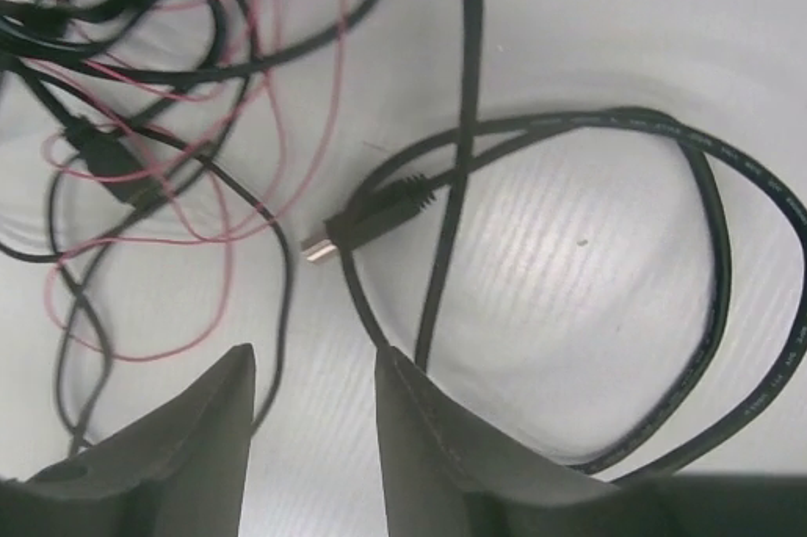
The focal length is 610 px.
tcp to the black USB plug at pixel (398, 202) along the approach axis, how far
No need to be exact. ~3in
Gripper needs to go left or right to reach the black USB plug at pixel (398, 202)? right
